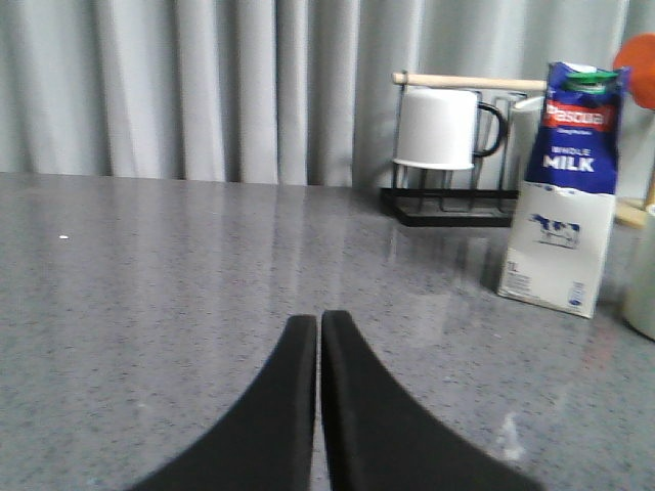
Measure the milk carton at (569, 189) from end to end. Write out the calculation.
Physical size ≈ 20.1 cm
Endpoints: (545, 306), (595, 68)
Size in the image = √((595 - 545)² + (306 - 68)²) = 243 px
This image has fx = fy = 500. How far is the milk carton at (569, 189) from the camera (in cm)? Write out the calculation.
Depth = focal length · physical size / size in the image = 500 · 20.1 / 243 = 41.4 cm
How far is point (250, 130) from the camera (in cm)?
76.6
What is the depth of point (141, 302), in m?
0.403
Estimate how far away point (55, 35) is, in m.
0.699
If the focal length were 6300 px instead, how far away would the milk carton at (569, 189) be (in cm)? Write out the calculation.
Depth = focal length · physical size / size in the image = 6300 · 20.1 / 243 = 521.1 cm
